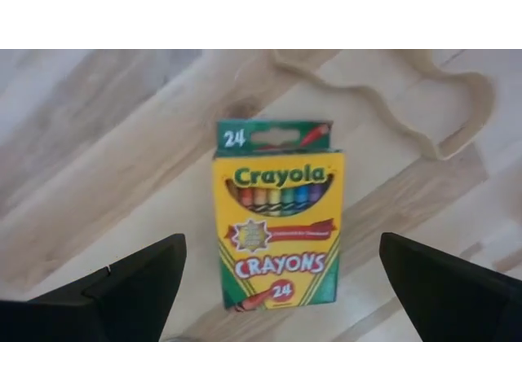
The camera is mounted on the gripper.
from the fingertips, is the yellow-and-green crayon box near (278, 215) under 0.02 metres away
No
